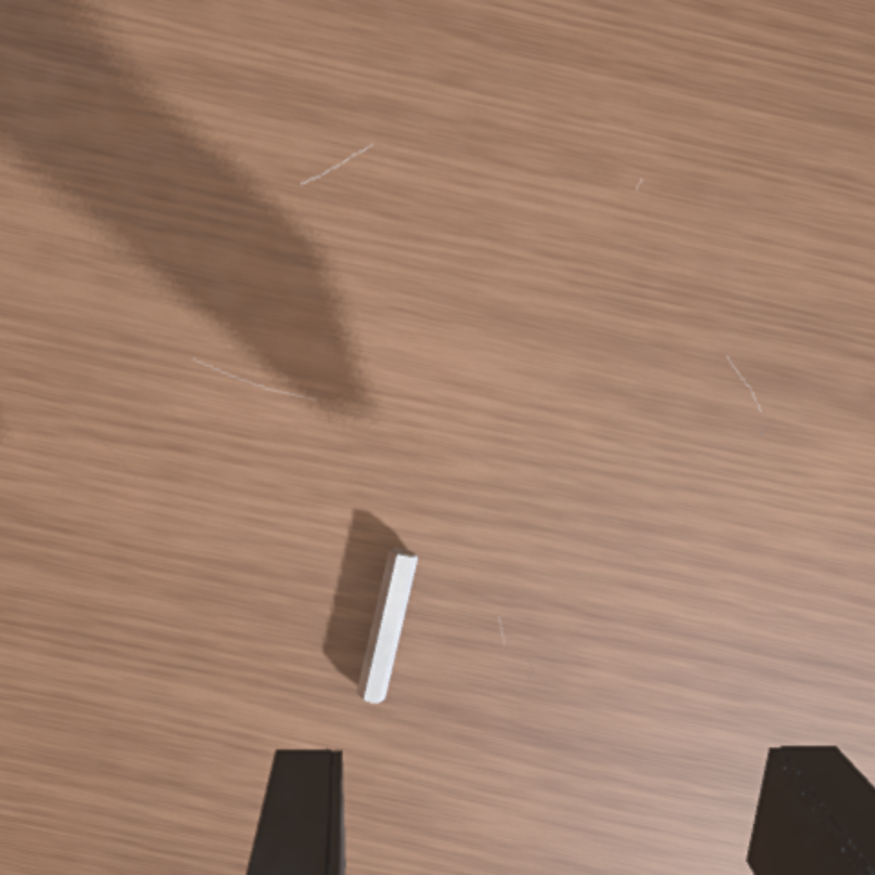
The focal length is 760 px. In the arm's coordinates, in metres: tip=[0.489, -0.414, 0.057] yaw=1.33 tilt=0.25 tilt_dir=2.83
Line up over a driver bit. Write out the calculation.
Driver bit: at (387, 624)
Going straight down, the gripper lands at: (493, 688)
Offset right in the image ≈ -0.022 m
Offset up in the image ≈ 0.015 m
Image right, in the arm's axes = (cos(yaw), sin(yaw)) = (cos(1.33), sin(1.33)) = (0.238, 0.971)
Image up, in the arm's axes = (-sin(yaw), cos(yaw)) = (-0.971, 0.238)
Move = offset right × image right + offset up × image up = -0.022 × (0.238, 0.971) + 0.015 × (-0.971, 0.238) = (-0.020, -0.018) m
New position = tip + move = (0.489, -0.414) + (-0.020, -0.018) = (0.469, -0.432) m
Length of the move = √((-0.020)² + (-0.018)²) = 0.027 m
Lined up before moving (within 0.02 m)? 0.027 ≥ 0.02, so no
